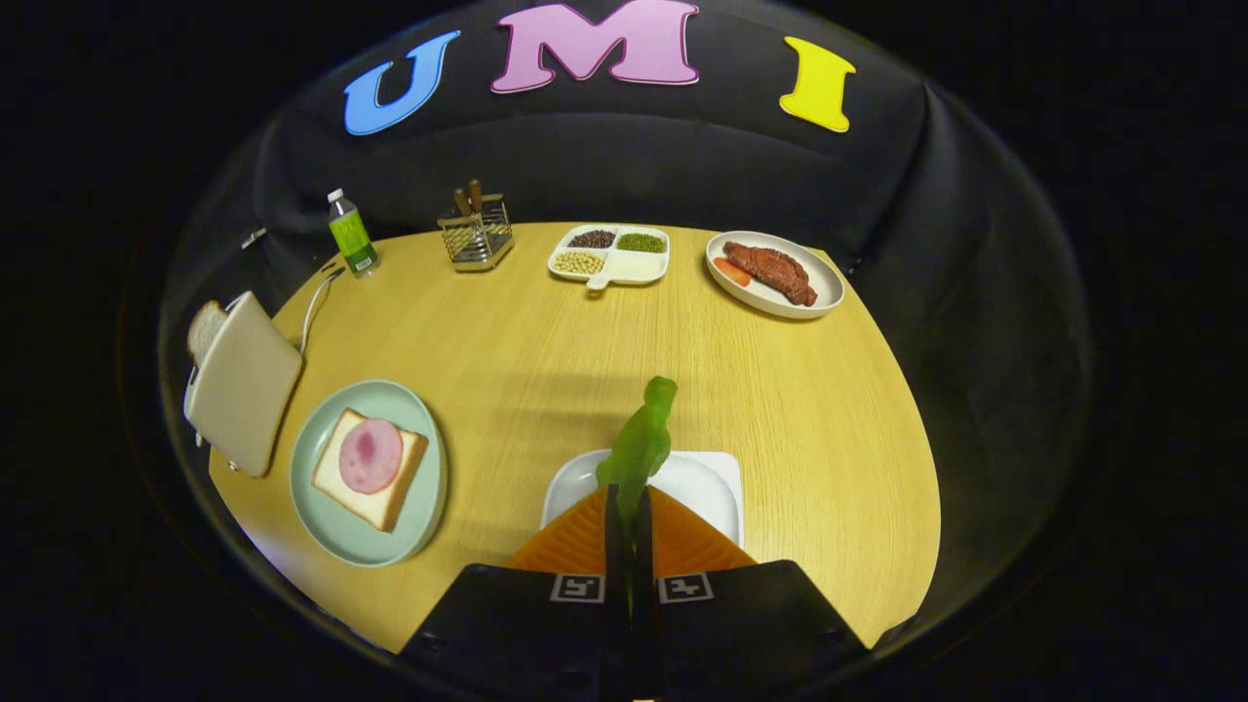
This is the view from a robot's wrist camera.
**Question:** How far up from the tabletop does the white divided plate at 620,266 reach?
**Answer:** Roughly 0.8 in

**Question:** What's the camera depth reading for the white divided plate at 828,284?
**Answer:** Roughly 15.3 in

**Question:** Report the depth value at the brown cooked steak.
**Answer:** Roughly 15.4 in

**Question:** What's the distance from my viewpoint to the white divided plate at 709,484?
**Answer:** Roughly 8.6 in

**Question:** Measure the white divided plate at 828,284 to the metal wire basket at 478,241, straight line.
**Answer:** Roughly 20.1 in

